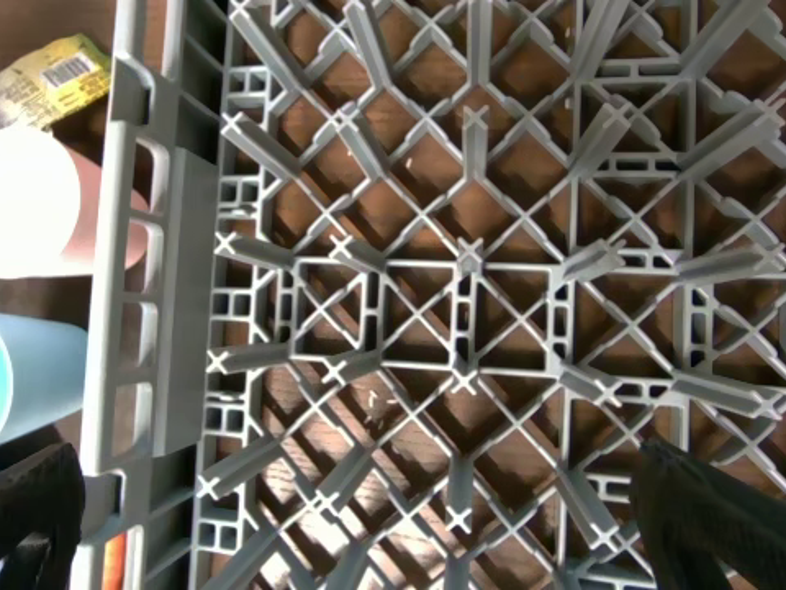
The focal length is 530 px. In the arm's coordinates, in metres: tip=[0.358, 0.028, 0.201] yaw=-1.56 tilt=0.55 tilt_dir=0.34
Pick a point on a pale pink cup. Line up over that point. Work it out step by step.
Pale pink cup: pixel (27, 182)
Going straight down, the gripper lands at: (435, 390)
Offset right in the picture ≈ -0.196 m
Offset up in the picture ≈ 0.105 m
Picture right, in the arm's axes = (cos(yaw), sin(yaw)) = (cos(-1.56), sin(-1.56)) = (0.011, -1.000)
Picture up, in the arm's axes = (-sin(yaw), cos(yaw)) = (1.000, 0.011)
Move = offset right × picture right + offset up × picture up = -0.196 × (0.011, -1.000) + 0.105 × (1.000, 0.011) = (0.103, 0.197) m
Goal = tip + move = (0.358, 0.028) + (0.103, 0.197) = (0.461, 0.225) m
Length of the move = √(0.103² + 0.197²) = 0.222 m
Lined up before the move (within 0.02 m)? 0.222 ≥ 0.02, so no
